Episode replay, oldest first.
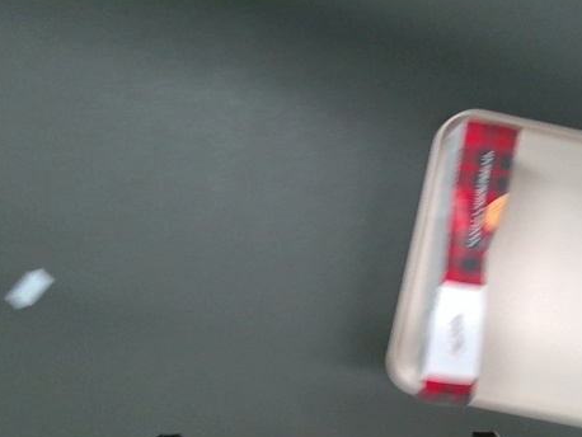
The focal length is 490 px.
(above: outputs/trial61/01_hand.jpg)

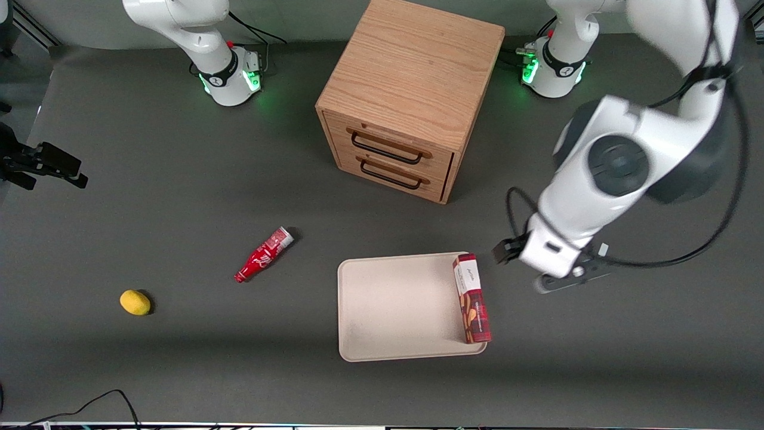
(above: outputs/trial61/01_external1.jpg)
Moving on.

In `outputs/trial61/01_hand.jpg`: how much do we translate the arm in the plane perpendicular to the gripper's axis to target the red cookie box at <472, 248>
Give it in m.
right 0.096 / up 0.040
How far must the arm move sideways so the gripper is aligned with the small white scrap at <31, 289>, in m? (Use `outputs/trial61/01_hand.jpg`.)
left 0.306
